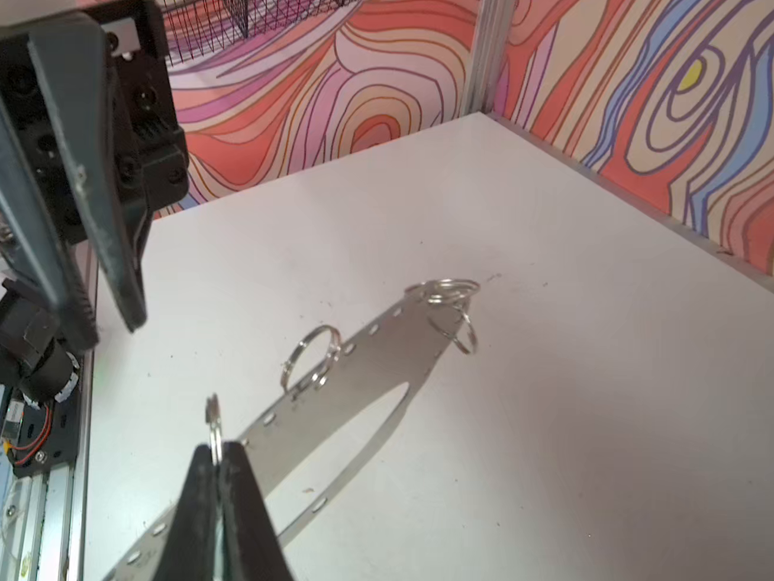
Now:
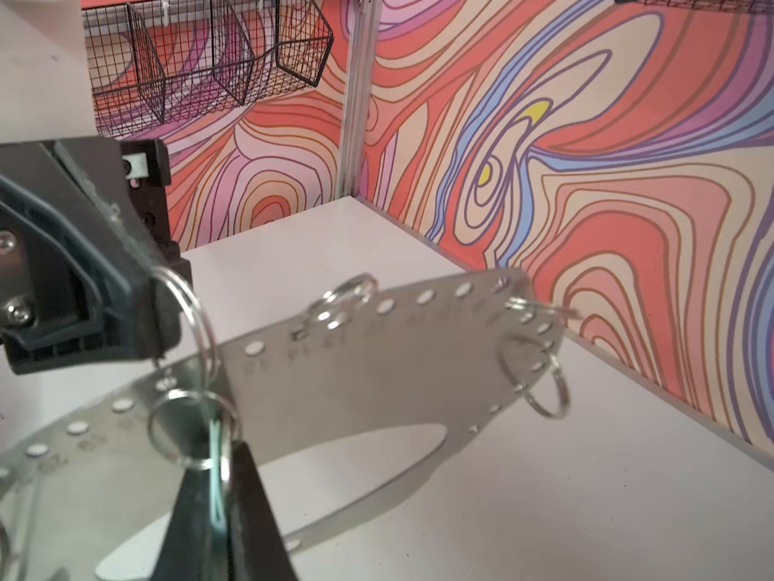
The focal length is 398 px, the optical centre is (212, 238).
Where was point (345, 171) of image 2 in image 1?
[476, 81]
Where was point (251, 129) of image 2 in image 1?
[355, 36]
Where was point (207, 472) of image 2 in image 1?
moved
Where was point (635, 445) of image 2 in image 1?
out of view
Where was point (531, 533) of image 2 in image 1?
[673, 534]
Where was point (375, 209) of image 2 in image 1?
[513, 128]
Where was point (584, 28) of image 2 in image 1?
out of view
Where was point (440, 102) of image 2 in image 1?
out of view
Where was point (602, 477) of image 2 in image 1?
out of view
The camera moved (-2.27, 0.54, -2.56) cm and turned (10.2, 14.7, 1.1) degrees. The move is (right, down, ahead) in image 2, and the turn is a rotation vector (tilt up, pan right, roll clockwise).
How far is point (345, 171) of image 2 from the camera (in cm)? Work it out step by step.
Same point in image 1: (476, 81)
Lens distortion: small, but non-square pixels can throw off triangulation
Estimated depth ≈ 86.3 cm
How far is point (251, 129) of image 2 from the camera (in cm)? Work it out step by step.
Same point in image 1: (355, 36)
Lens distortion: small, but non-square pixels can throw off triangulation
Estimated depth ≈ 74.4 cm
